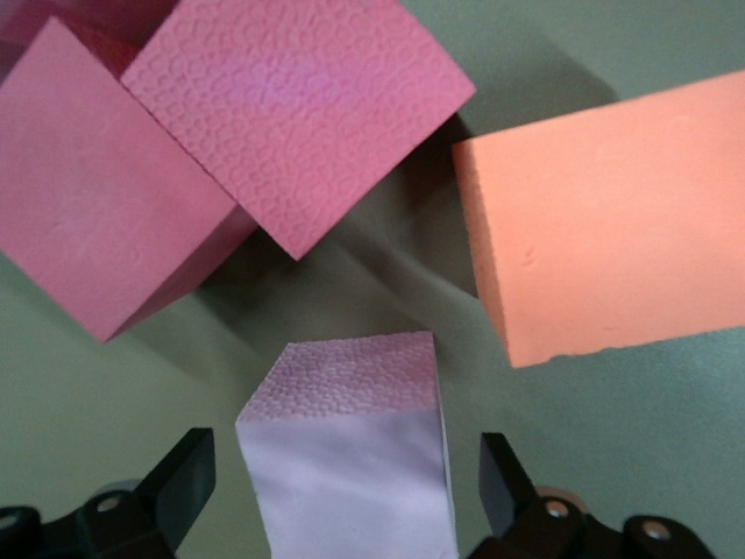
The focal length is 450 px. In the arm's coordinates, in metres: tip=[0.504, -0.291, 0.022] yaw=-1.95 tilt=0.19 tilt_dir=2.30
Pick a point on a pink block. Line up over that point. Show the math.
Pink block: pixel (298, 101)
Where the gripper would land: (347, 455)
Error right in the image ≈ -0.003 m
Error up in the image ≈ 0.116 m
Image right, in the arm's axes = (cos(yaw), sin(yaw)) = (cos(-1.95), sin(-1.95)) = (-0.370, -0.929)
Image up, in the arm's axes = (-sin(yaw), cos(yaw)) = (0.929, -0.370)
Move = error right · image right + error up · image up = -0.003 · (-0.370, -0.929) + 0.116 · (0.929, -0.370) = (0.109, -0.040) m
Target = tip + move = (0.504, -0.291) + (0.109, -0.040) = (0.613, -0.331) m
Length of the move = √(0.109² + (-0.040)²) = 0.116 m
Lined up before the move (within 0.02 m)? 0.116 ≥ 0.02, so no
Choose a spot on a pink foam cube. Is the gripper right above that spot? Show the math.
Pink foam cube: pixel (342, 437)
Where the gripper would land: (347, 455)
Error right in the image ≈ 0.004 m
Error up in the image ≈ 0.028 m
Image right, in the arm's axes = (cos(yaw), sin(yaw)) = (cos(-1.95), sin(-1.95)) = (-0.370, -0.929)
Image up, in the arm's axes = (-sin(yaw), cos(yaw)) = (0.929, -0.370)
Move = error right · image right + error up · image up = 0.004 · (-0.370, -0.929) + 0.028 · (0.929, -0.370) = (0.025, -0.014) m
Target = tip + move = (0.504, -0.291) + (0.025, -0.014) = (0.529, -0.305) m
Length of the move = √(0.025² + (-0.014)²) = 0.029 m
Lined up (within 0.02 m)? 0.029 ≥ 0.02, so no
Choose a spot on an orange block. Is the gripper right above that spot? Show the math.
Orange block: pixel (607, 210)
Where the gripper would land: (347, 455)
Error right in the image ≈ 0.068 m
Error up in the image ≈ 0.091 m
Image right, in the arm's axes = (cos(yaw), sin(yaw)) = (cos(-1.95), sin(-1.95)) = (-0.370, -0.929)
Image up, in the arm's axes = (-sin(yaw), cos(yaw)) = (0.929, -0.370)
Move = error right · image right + error up · image up = 0.068 · (-0.370, -0.929) + 0.091 · (0.929, -0.370) = (0.059, -0.097) m
Target = tip + move = (0.504, -0.291) + (0.059, -0.097) = (0.563, -0.388) m
Length of the move = √(0.059² + (-0.097)²) = 0.114 m
Lined up (within 0.02 m)? 0.114 ≥ 0.02, so no
